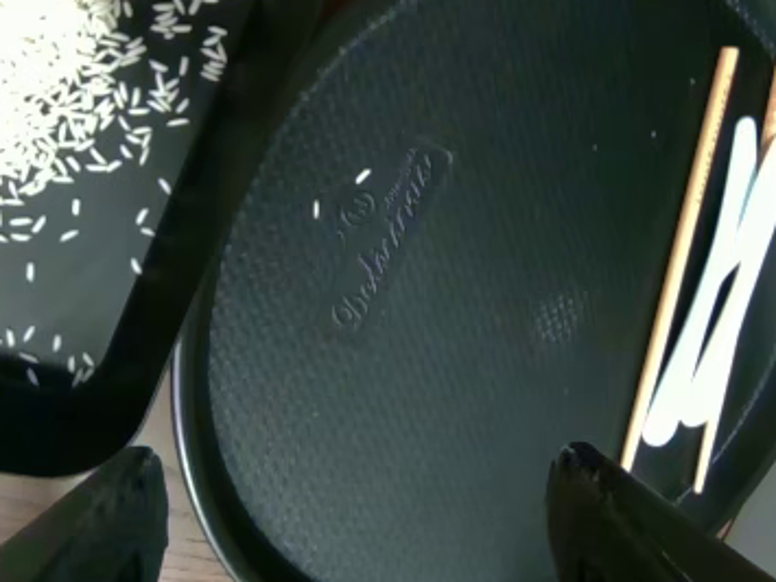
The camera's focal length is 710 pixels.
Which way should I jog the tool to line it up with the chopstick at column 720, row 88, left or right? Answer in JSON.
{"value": "right"}
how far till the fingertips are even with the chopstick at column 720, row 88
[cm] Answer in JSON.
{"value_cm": 25.5}
